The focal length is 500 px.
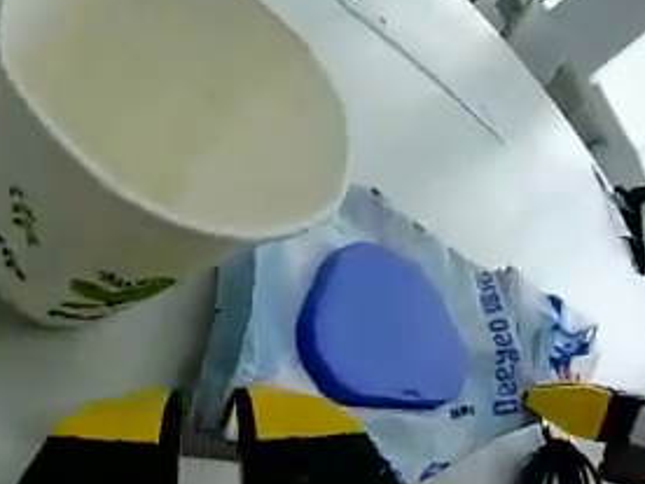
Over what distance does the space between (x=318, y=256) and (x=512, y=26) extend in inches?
59.34

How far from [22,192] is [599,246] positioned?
945mm

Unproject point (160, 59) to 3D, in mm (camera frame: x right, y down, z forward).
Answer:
(-35, -40, 100)

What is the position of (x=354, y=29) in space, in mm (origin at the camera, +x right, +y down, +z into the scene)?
(30, -168, 371)

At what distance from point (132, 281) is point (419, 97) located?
364 mm

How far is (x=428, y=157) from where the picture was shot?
355 millimetres

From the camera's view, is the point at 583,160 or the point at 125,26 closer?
the point at 125,26

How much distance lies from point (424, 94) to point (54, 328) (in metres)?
0.370

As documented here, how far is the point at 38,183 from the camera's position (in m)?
0.062

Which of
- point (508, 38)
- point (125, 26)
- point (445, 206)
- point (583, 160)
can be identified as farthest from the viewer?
point (508, 38)

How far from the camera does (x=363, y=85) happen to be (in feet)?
1.085

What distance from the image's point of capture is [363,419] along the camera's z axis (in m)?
0.183

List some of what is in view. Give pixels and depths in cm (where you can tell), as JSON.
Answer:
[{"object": "wipes packet", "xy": [384, 326], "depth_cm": 20.5}, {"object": "white paper cup", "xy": [150, 115]}]

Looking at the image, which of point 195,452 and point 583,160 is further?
point 583,160

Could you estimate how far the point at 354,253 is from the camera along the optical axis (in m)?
0.208

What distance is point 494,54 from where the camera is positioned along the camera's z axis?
2.779 feet

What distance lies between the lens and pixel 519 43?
1.467 metres

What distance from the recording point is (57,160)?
5.6cm
